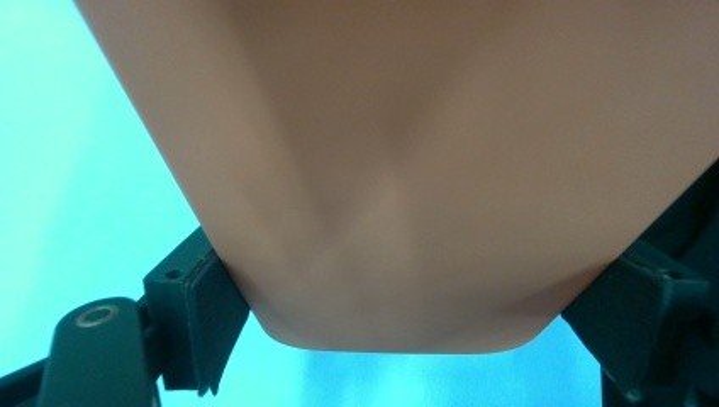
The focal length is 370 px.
Of pixel <392, 268> and pixel <402, 365>, the one with the larger depth is pixel <402, 365>.
Pixel <112, 309> lies at roughly 2.5 in from the camera.
Pixel <380, 243> has a depth from the camera of 2.5 in.
The distance from the camera to pixel <563, 334> is 5.9 in.
Looking at pixel <260, 72> and pixel <77, 270>, the one further back is pixel <77, 270>.
